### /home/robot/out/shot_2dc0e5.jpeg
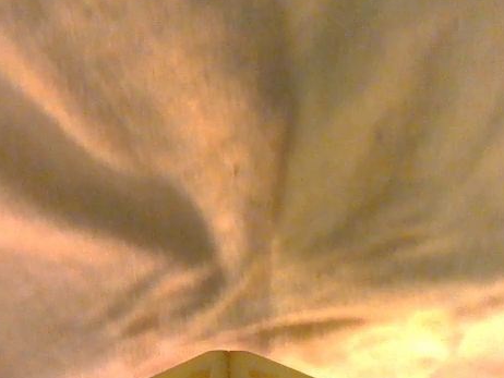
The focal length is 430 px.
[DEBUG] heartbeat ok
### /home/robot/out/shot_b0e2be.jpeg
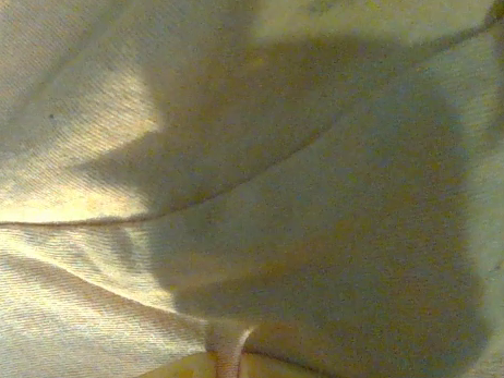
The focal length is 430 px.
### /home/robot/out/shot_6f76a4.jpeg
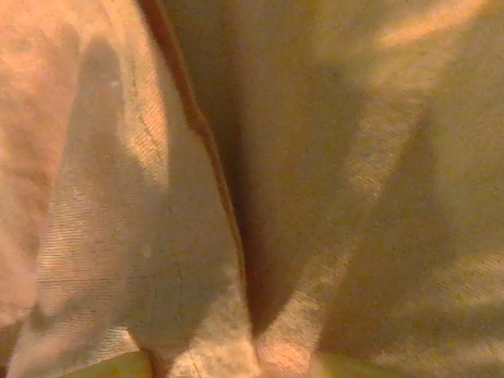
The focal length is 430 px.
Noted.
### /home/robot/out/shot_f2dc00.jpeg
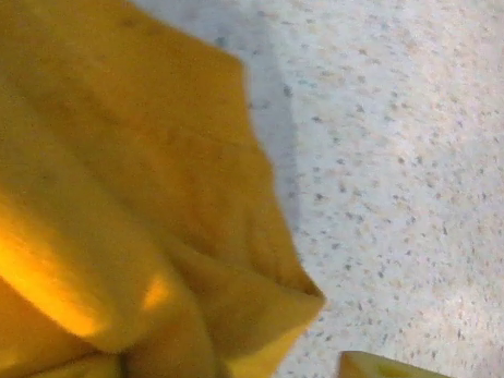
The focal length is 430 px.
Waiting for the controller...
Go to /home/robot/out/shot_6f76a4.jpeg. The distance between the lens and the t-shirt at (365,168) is 8.9cm.
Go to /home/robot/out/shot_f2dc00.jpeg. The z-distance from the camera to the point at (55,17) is 8.3cm.
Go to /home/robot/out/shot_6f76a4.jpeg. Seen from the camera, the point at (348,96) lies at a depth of 8.9cm.
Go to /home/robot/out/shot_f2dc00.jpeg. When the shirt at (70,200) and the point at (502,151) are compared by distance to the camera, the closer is the shirt at (70,200).
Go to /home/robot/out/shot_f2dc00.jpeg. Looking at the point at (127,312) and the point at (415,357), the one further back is the point at (415,357).
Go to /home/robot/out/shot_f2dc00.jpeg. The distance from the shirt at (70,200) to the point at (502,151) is 24.9cm.
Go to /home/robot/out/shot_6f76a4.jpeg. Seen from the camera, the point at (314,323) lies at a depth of 9.3cm.
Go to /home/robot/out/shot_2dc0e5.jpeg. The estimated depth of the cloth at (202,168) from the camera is 9.3cm.
